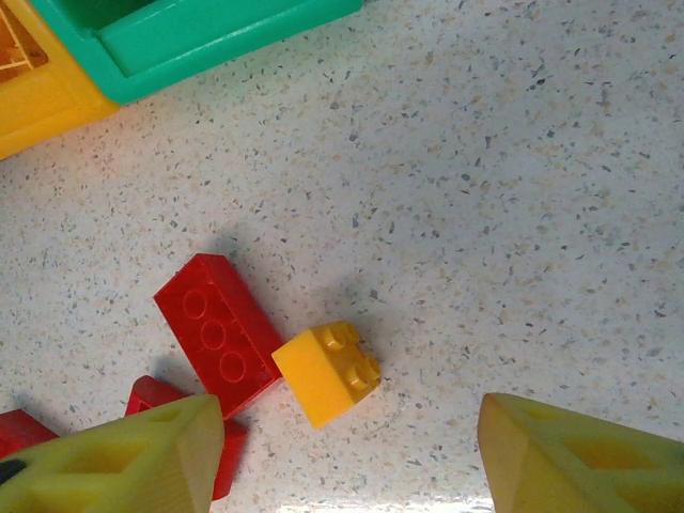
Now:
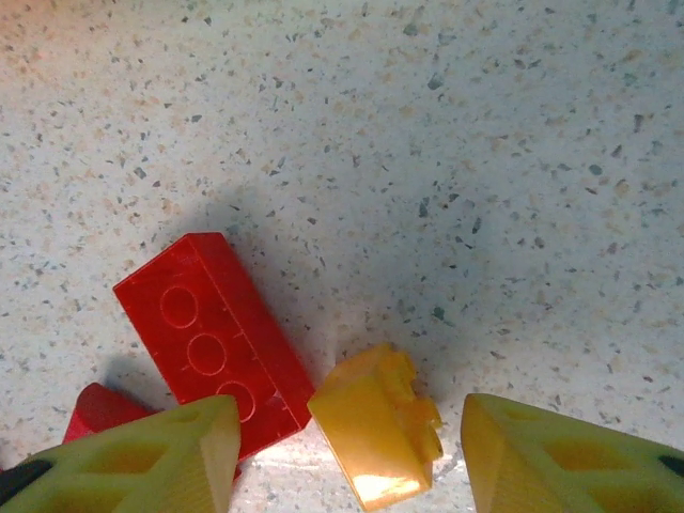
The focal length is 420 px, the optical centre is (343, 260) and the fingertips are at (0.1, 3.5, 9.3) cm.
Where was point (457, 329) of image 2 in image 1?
[388, 304]
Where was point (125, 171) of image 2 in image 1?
[164, 224]
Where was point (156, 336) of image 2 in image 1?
[182, 328]
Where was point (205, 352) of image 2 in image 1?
[212, 334]
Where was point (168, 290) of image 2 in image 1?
[187, 294]
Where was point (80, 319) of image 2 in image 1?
[137, 331]
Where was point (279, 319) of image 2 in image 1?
[267, 313]
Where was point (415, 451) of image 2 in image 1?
[343, 381]
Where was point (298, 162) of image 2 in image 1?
[272, 202]
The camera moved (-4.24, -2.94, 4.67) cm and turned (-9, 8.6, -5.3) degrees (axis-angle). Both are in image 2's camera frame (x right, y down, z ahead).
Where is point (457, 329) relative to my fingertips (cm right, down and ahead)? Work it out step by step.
In image 1: (388, 304)
Lens distortion: small
Corrected for the turn = (388, 304) rotated by (9, -8.6, 5.3) degrees = (324, 239)
Disparity in x = 324 - 457 = -133 px
Pixels from centre = 324 - 343 = -19 px
Depth = (focal length * move right - pixels from centre * move ahead) / disparity = (420 * (-4.24) - (-19) * 4.67) / (-133) = (-1780.8 - (-88.73)) / (-133) = -1692.07 / (-133) = 12.7 cm
Right of the camera = (x - centre x) * depth / focal length = (457 - 343) * 12.7 / 420 = 3.4 cm
Down from the camera = (y - centre y) * depth / focal length = (329 - 260) * 12.7 / 420 = 2.1 cm
From the fingertips = (right, down, depth) - fingertips = (3.4, 2.1, 12.7) - (0.1, 3.5, 9.3) = (3.3, -1.4, 3.4) cm
Is that point where the fingertips would close? no
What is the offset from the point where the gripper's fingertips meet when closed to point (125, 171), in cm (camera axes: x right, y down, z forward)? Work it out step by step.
In image 1: (164, 224)
Lens distortion: small
Corrected for the turn = (164, 224) rotated by (9, -8.6, 5.3) degrees = (85, 129)
Disparity in y = 129 - 171 = -42 px
Pixels from centre = 129 - 260 = -131 px
Depth = (focal length * move down - pixels from centre * move ahead) / disparity = (420 * (-2.94) - (-131) * 4.67) / (-42) = (-1234.8 - (-611.77)) / (-42) = -623.03 / (-42) = 14.8 cm
Right of the camera = (x - centre x) * depth / focal length = (125 - 343) * 14.8 / 420 = -7.7 cm
Down from the camera = (y - centre y) * depth / focal length = (171 - 260) * 14.8 / 420 = -3.1 cm
From the fingertips = (right, down, depth) - fingertips = (-7.7, -3.1, 14.8) - (0.1, 3.5, 9.3) = (-7.8, -6.6, 5.5) cm
Is that point where the fingertips would close? no
